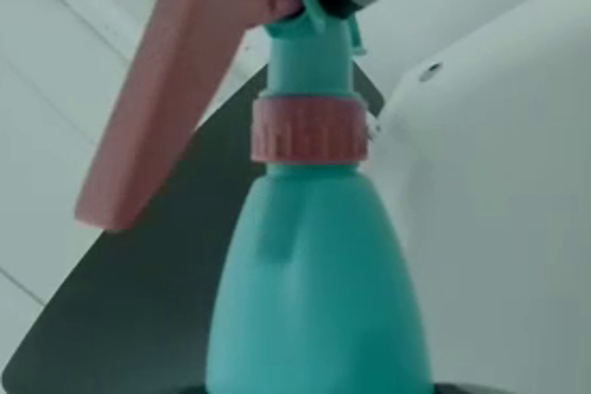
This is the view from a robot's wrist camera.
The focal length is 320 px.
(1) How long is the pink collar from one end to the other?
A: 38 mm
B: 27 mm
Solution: B
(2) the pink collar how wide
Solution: 14 mm
